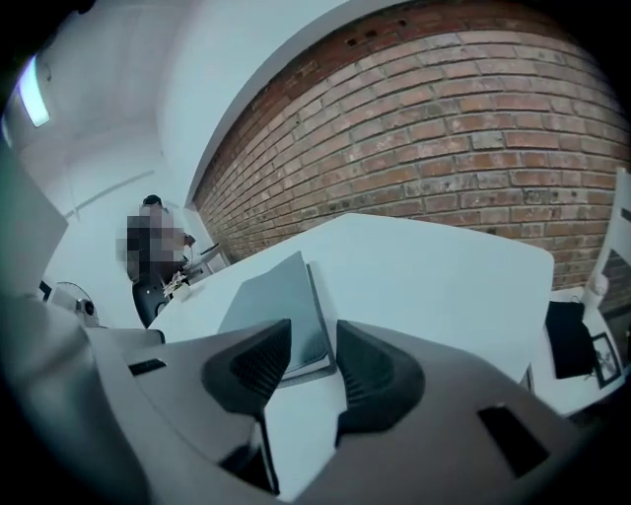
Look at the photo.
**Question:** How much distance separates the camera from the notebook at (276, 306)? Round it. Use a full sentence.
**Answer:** Measured from the camera, the notebook at (276, 306) is 17 cm away.

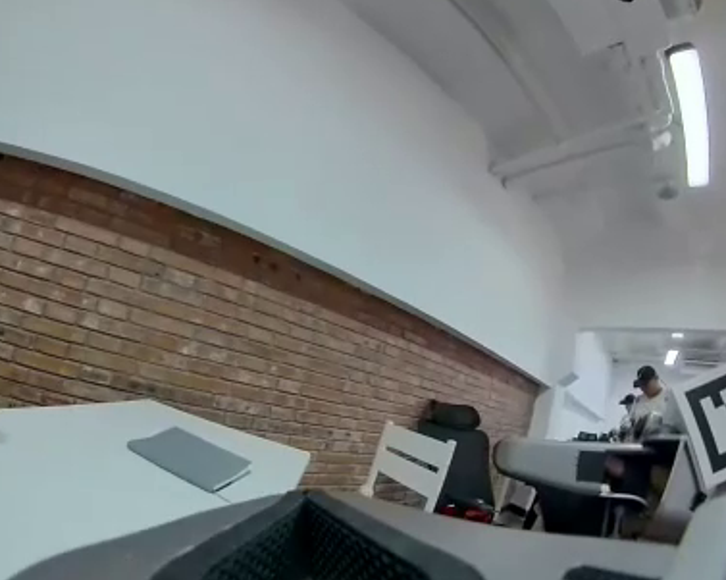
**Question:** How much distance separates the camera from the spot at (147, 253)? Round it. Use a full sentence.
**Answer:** Measured from the camera, the spot at (147, 253) is 84 cm away.

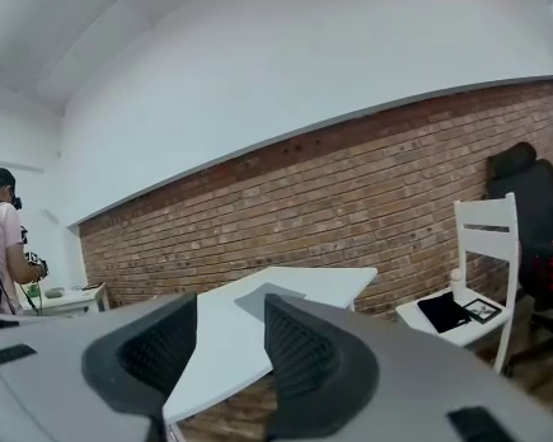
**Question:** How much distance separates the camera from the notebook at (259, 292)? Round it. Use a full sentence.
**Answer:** Measured from the camera, the notebook at (259, 292) is 68 cm away.

